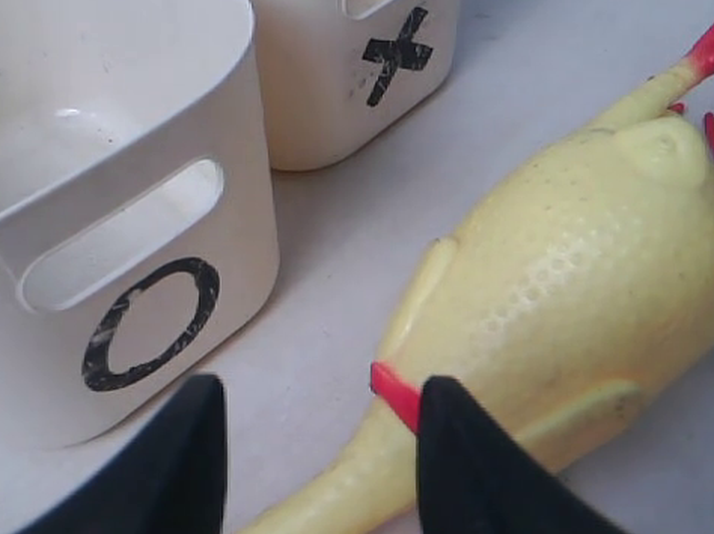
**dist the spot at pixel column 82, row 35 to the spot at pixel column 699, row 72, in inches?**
around 12.6 in

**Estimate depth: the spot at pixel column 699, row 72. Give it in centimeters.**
around 30.5 cm

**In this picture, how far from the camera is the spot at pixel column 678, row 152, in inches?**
around 8.6 in

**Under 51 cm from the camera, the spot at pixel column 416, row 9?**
yes

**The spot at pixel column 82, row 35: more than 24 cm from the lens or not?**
yes

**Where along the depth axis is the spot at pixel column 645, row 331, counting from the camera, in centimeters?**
around 22.4 cm

